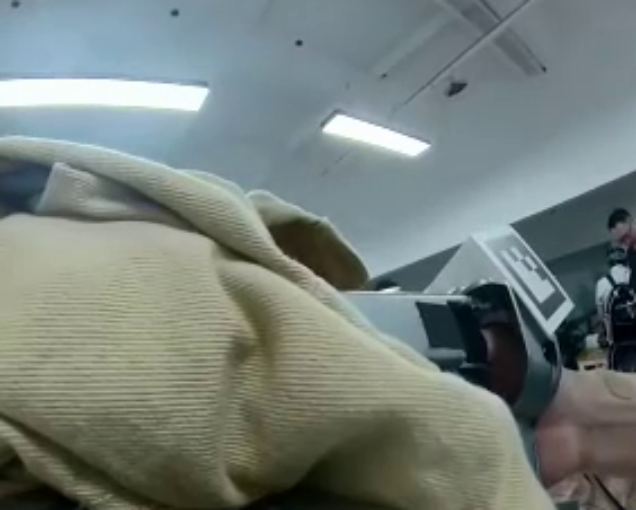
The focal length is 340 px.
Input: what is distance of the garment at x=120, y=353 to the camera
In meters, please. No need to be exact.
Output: About 0.07 meters.
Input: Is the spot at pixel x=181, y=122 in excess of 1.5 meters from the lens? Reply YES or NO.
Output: YES
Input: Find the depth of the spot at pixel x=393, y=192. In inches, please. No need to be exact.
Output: 168 inches, roughly.
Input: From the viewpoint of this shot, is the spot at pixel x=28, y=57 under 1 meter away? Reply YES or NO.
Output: NO
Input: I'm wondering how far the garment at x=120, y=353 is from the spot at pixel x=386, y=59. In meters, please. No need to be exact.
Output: ~3.74 meters
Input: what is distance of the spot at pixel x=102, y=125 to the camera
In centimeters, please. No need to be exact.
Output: It's about 276 centimeters away.
